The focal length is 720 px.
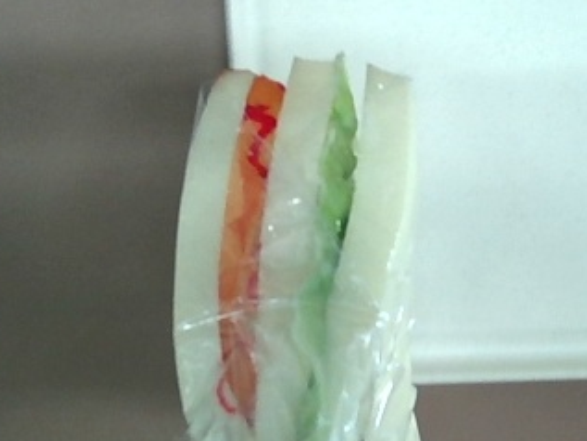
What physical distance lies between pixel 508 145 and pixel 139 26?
0.507 feet

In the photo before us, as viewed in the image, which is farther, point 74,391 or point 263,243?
point 74,391

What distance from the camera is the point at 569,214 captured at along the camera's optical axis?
0.301 metres

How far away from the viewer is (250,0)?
281 millimetres

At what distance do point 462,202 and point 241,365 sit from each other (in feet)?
0.635

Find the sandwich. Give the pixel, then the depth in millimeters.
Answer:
(291, 278), 133 millimeters

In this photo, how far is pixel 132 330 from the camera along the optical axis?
33.5 cm

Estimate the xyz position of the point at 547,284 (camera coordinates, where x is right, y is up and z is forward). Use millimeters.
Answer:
(115, -29, 313)

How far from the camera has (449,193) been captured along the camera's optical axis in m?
0.301

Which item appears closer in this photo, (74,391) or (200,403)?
(200,403)

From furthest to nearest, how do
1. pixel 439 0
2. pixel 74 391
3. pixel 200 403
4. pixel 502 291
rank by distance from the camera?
1. pixel 74 391
2. pixel 502 291
3. pixel 439 0
4. pixel 200 403

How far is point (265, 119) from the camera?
15.2 centimetres

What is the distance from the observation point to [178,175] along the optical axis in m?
0.308

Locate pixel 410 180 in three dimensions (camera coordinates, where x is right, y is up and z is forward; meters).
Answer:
(0.024, 0.008, 0.144)

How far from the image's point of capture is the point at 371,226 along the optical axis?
0.137 metres

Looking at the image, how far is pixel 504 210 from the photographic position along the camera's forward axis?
30.2 cm

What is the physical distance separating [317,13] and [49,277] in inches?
6.39

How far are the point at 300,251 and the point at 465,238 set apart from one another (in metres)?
0.188
